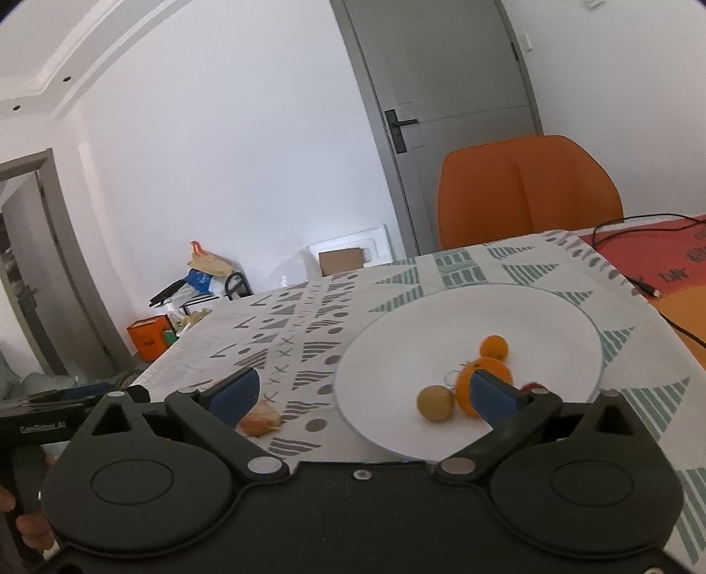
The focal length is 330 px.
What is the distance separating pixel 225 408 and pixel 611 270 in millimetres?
386

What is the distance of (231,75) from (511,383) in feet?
6.623

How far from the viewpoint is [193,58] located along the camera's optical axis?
1429 millimetres

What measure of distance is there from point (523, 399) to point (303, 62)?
1.873m

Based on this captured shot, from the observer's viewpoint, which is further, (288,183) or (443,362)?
(288,183)

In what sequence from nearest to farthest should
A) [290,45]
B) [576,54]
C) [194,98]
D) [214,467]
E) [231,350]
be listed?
[214,467], [231,350], [576,54], [290,45], [194,98]

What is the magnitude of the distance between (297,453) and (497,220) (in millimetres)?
674

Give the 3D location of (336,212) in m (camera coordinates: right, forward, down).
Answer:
(-0.147, 1.761, -0.445)

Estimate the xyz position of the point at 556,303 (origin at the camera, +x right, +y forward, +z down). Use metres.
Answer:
(0.166, 0.249, 0.009)

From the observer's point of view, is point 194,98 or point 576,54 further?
point 194,98

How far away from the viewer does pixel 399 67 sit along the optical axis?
1.381m

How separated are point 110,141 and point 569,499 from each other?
276.0 cm

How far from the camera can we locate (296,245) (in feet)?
6.161

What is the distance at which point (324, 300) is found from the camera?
0.500m

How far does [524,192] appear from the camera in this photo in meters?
0.718

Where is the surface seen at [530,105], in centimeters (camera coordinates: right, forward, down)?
(86.9, 135.2, -98.1)

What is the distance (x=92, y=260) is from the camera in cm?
197.8

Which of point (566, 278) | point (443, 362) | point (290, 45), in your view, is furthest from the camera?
point (290, 45)

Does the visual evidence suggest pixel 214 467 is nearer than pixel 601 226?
Yes

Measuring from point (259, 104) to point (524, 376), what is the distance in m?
1.862

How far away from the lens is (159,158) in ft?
5.666

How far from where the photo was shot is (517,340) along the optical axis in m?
0.263

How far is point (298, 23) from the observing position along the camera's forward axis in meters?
1.317
